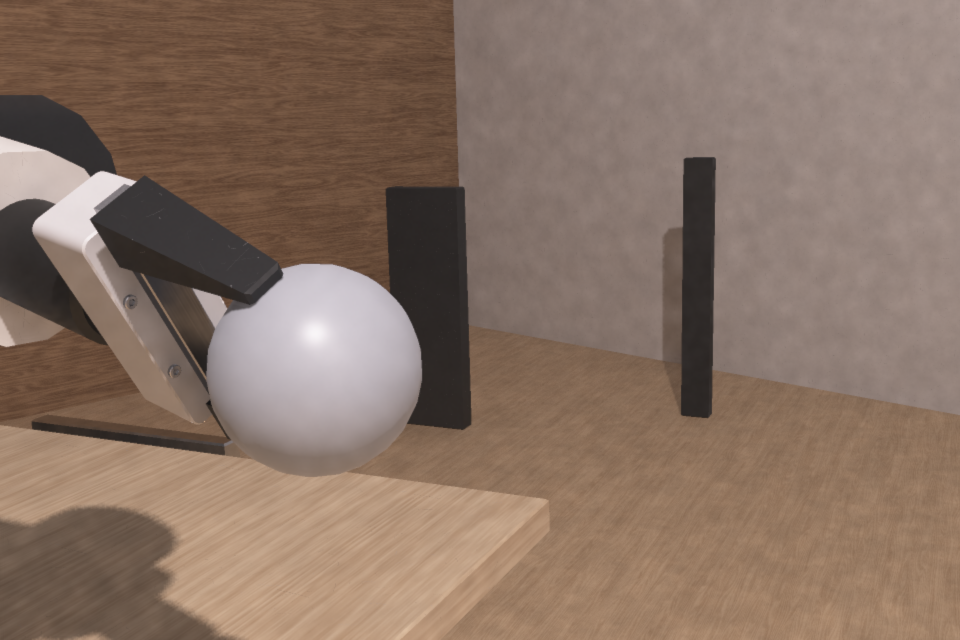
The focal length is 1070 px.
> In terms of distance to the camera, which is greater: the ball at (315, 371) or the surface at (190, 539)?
In terms of distance to the camera, between the ball at (315, 371) and the surface at (190, 539) the larger belongs to the surface at (190, 539).
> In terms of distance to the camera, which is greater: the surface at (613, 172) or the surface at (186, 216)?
In terms of distance to the camera, between the surface at (613, 172) and the surface at (186, 216) the larger belongs to the surface at (613, 172).
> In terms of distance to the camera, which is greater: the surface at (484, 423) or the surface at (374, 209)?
In terms of distance to the camera, between the surface at (484, 423) and the surface at (374, 209) the larger belongs to the surface at (374, 209).
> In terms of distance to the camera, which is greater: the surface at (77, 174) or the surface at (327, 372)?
In terms of distance to the camera, between the surface at (77, 174) and the surface at (327, 372) the larger belongs to the surface at (77, 174).
